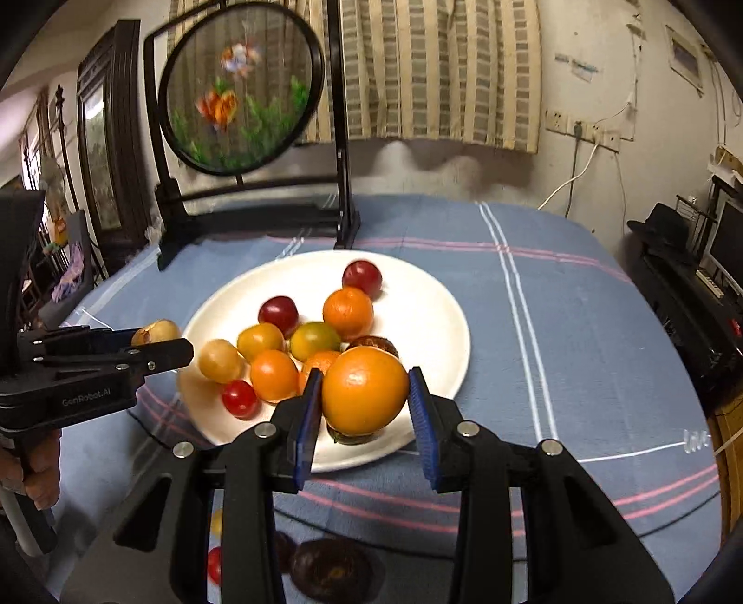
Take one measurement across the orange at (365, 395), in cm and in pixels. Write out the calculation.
Actual span ≈ 3.7 cm
Edge pixels: (359, 346), (370, 435)
Span in the image = sqrt((370 - 359)^2 + (435 - 346)^2) = 90 px
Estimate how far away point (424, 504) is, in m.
0.141
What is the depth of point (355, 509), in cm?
14.2
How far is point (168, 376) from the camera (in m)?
0.228
